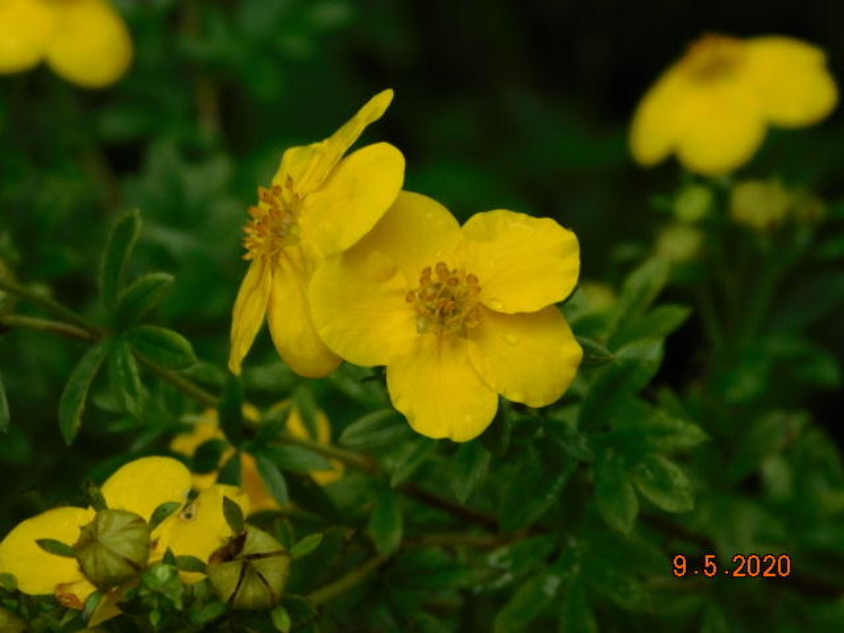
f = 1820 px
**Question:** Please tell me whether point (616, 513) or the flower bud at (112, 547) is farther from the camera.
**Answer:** point (616, 513)

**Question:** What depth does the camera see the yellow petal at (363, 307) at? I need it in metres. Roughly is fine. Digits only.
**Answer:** 0.18

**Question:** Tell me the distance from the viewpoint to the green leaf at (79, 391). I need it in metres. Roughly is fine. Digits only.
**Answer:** 0.19

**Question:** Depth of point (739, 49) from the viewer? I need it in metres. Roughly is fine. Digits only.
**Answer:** 0.28

